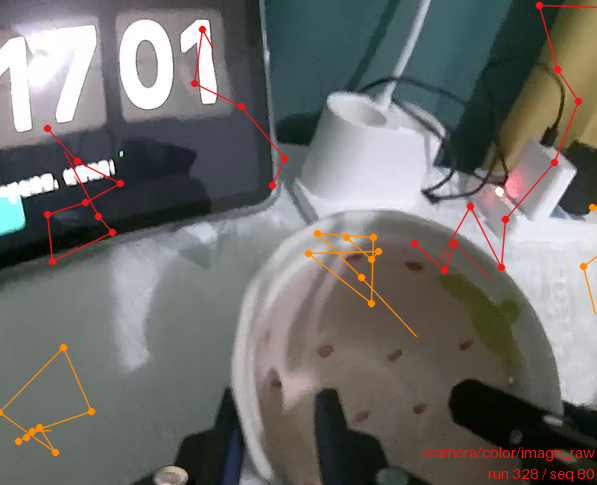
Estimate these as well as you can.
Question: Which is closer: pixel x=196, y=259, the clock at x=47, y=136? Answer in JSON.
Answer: {"estimate": "clock at x=47, y=136"}

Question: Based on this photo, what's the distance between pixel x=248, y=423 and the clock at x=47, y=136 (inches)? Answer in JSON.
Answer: {"estimate_in": 6.2}

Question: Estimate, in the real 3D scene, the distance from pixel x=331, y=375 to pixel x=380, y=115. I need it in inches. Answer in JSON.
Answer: {"estimate_in": 6.8}

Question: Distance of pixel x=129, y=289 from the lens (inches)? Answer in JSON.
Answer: {"estimate_in": 7.4}

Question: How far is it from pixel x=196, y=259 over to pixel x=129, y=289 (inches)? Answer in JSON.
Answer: {"estimate_in": 1.6}

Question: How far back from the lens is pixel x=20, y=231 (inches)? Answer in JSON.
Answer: {"estimate_in": 6.4}

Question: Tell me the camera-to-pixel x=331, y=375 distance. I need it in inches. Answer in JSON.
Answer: {"estimate_in": 6.3}

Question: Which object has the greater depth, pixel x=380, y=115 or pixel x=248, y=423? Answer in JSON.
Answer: {"estimate": "pixel x=380, y=115"}

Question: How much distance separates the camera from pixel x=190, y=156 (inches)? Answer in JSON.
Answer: {"estimate_in": 8.2}

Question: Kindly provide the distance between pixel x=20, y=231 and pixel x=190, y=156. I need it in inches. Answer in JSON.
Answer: {"estimate_in": 3.8}

